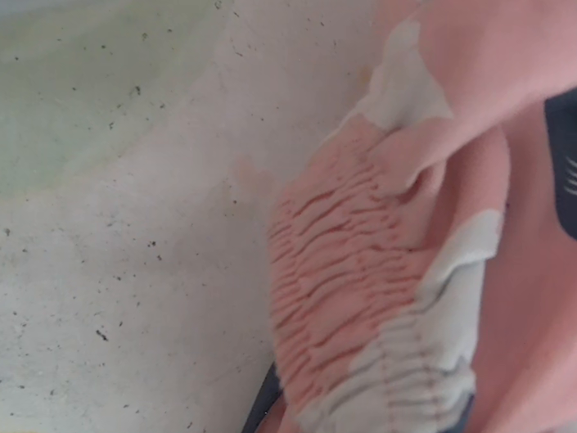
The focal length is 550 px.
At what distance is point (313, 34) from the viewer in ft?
0.714

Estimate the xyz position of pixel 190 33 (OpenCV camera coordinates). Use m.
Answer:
(-0.034, -0.064, 0.213)

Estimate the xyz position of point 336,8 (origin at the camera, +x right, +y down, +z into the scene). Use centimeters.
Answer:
(2.0, -7.8, 21.7)

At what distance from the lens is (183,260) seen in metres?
0.219

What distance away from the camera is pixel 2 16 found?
0.208m

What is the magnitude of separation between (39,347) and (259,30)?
129 millimetres

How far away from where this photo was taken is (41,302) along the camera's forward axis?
216 millimetres

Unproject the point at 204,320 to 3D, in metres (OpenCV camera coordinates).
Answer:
(-0.028, 0.035, 0.221)

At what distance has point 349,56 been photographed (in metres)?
0.220

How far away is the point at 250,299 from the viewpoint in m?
0.222

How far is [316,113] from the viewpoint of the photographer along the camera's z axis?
220 mm

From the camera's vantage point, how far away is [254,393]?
0.225 m

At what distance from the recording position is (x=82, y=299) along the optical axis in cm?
21.7
